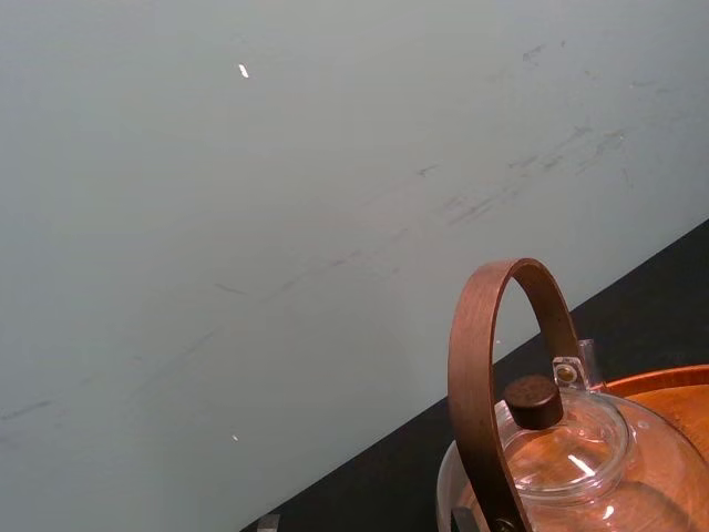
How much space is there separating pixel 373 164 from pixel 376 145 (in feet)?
0.055

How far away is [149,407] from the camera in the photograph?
0.386 metres

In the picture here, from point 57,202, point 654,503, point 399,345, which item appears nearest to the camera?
point 654,503

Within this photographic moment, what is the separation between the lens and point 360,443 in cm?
44.4

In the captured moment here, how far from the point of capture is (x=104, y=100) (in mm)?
336

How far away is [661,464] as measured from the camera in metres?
0.172

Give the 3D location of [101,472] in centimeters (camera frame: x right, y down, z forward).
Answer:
(-22.7, 18.3, 38.5)

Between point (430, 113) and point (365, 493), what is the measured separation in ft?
1.137

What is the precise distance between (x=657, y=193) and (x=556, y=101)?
180mm

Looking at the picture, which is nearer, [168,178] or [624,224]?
[168,178]

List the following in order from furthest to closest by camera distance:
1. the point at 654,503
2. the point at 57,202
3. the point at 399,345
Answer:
the point at 399,345, the point at 57,202, the point at 654,503

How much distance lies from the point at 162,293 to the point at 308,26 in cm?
25.5

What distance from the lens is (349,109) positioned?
385 millimetres

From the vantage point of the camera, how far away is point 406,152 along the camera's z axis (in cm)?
40.8

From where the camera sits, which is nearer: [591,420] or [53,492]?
[591,420]

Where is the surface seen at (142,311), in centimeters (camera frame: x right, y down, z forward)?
(-18.3, 3.9, 37.0)

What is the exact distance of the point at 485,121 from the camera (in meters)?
0.427

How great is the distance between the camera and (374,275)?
417mm

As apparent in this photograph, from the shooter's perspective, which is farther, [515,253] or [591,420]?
[515,253]

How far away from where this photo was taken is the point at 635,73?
46.4 cm

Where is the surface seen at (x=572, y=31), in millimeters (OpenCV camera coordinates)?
(211, -232, 430)

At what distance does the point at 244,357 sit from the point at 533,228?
1.049ft
